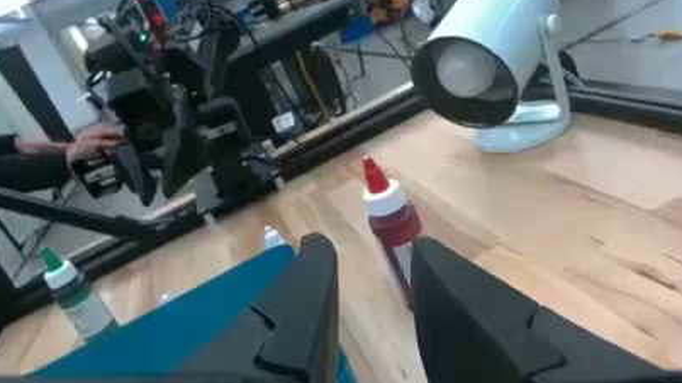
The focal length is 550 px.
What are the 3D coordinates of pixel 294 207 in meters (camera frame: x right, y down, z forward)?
(-0.058, 0.019, 0.684)

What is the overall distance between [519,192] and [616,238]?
11.6 cm

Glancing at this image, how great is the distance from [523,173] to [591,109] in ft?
0.389

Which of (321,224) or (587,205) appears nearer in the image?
(587,205)

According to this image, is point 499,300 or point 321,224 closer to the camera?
point 499,300

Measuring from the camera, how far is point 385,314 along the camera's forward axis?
42.7cm

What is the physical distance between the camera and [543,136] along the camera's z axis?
562 millimetres

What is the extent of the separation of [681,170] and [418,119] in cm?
39.2

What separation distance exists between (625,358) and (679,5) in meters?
4.011

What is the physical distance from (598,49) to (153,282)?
328.4 cm

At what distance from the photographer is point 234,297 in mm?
441

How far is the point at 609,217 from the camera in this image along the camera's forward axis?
0.418 m

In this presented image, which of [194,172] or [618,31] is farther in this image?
[618,31]

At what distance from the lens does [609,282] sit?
36.1 centimetres

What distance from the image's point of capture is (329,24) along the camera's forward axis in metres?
1.330

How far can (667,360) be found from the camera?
0.296 metres

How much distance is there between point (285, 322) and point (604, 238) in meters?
0.382

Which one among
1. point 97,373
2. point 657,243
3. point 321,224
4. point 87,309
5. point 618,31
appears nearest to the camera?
point 657,243

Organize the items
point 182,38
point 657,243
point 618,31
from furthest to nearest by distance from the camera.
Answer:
point 618,31 → point 182,38 → point 657,243

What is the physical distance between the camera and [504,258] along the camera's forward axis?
42.7cm

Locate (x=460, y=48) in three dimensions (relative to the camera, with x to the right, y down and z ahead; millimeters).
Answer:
(114, -138, 526)

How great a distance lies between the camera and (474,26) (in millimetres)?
505

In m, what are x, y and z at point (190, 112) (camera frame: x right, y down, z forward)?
(-0.178, -0.094, 0.644)
